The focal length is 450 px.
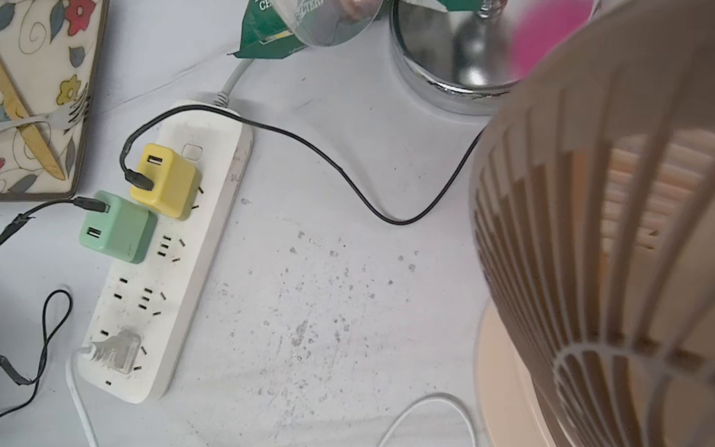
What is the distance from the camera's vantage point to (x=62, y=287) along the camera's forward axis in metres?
0.387

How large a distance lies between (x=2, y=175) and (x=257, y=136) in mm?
267

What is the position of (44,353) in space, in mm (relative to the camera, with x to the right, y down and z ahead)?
(-282, 109, 369)

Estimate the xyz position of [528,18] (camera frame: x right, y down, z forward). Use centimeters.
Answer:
(12.2, -13.5, 35.4)

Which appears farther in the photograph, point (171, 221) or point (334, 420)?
point (171, 221)

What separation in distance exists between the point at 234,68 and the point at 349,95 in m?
0.113

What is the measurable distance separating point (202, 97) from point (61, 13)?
196mm

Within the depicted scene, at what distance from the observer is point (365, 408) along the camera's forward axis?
1.023 feet

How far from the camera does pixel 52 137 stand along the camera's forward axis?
1.379 feet

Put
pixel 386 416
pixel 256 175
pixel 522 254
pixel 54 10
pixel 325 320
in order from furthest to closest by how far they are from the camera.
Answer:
pixel 54 10, pixel 256 175, pixel 325 320, pixel 386 416, pixel 522 254

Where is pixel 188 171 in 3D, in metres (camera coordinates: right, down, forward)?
(-0.129, -0.035, 0.335)

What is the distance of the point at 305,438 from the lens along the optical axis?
0.313 m

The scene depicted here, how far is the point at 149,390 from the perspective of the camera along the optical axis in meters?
0.319

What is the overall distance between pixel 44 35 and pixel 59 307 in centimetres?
27.0

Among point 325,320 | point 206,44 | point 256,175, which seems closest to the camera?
point 325,320

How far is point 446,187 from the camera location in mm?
345

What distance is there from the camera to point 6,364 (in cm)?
37.3

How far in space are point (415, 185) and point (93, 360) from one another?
27.9cm

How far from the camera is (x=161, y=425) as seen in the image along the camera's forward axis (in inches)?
13.18

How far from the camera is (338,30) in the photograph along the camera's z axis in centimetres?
25.9

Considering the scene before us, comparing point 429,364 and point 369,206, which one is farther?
point 369,206

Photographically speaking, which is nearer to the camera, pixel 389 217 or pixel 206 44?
pixel 389 217

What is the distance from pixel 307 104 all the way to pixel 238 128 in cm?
6.3
